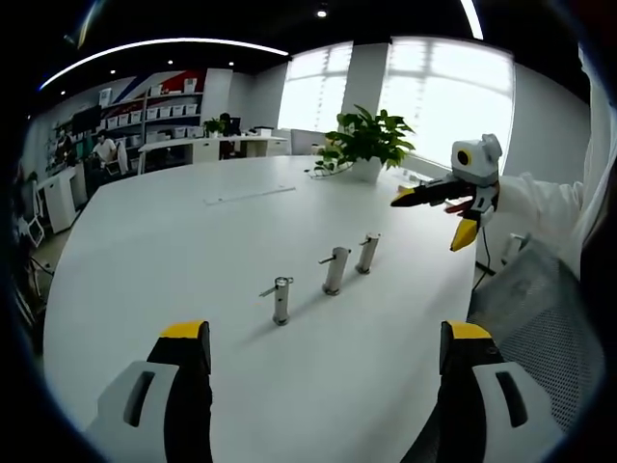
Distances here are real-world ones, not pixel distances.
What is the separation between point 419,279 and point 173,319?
375 millimetres

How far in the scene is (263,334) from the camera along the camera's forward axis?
19.6 cm

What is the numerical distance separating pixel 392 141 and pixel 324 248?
2.229 feet

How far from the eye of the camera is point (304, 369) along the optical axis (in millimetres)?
168

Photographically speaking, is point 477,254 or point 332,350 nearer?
point 332,350

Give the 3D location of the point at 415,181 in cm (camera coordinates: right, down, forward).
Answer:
(65.3, -37.6, 128.4)

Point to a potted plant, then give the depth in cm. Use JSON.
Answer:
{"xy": [365, 145], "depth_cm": 80.9}

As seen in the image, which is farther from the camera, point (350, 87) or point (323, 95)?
point (323, 95)

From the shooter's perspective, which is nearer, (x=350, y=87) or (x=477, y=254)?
(x=477, y=254)

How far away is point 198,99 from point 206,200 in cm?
524.2

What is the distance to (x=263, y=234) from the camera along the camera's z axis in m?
0.374

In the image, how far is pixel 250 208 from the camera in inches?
18.28

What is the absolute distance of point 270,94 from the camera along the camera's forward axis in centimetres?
385.8

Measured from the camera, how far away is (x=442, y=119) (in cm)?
185.1

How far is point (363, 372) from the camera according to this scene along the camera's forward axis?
17.1cm

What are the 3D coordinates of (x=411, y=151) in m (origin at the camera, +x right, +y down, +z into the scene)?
(1.130, -1.065, 2.268)

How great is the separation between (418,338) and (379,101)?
9.595 ft

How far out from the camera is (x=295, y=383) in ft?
0.502
